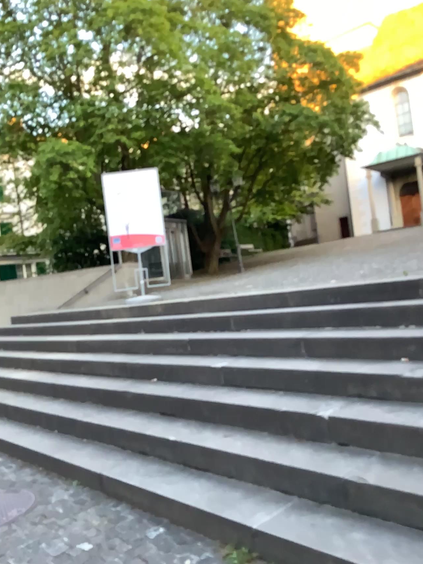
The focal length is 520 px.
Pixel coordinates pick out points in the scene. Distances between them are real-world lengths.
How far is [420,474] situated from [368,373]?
89 centimetres

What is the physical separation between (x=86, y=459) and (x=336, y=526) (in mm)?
1940

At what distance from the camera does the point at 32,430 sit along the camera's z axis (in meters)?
4.45

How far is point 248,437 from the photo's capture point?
3.03m

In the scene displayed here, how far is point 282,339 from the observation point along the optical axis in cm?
399

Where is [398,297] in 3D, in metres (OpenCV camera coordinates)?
(1.30, 0.11, 3.60)

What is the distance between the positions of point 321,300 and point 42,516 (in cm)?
248

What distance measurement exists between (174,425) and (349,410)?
125 cm

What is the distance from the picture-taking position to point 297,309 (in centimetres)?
427

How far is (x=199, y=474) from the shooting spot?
299 centimetres

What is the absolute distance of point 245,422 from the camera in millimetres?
3198

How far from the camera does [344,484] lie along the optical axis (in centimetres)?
232

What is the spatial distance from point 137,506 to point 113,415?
1.16 meters

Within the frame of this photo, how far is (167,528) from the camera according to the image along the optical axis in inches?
105

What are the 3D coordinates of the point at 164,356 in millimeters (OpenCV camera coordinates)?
(-424, 678, 4737)

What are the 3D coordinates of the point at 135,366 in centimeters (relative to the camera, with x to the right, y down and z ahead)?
(-70, 78, 481)

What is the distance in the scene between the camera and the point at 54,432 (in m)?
4.30

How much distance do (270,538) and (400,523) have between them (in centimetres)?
54
